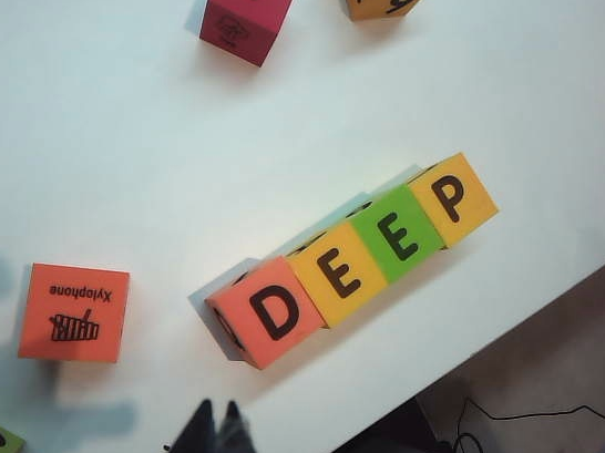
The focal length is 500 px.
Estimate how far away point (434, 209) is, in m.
0.342
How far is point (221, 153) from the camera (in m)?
0.363
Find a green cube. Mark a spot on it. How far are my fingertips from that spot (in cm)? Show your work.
Where the fingertips would meet: at (217, 421), depth ≈ 9.5 cm
Green cube: at (396, 229), depth ≈ 33.3 cm
Forward = object depth − fingertip depth = 33.3 − 9.5 = 23.8 cm
Right of the fingertips ≈ 9.5 cm
Down from the fingertips ≈ -3.1 cm
Distance = √(forward² + right² + down²) = √(23.8² + 9.5² + (-3.1)²) = 25.8 cm
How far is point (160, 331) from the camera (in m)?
0.335
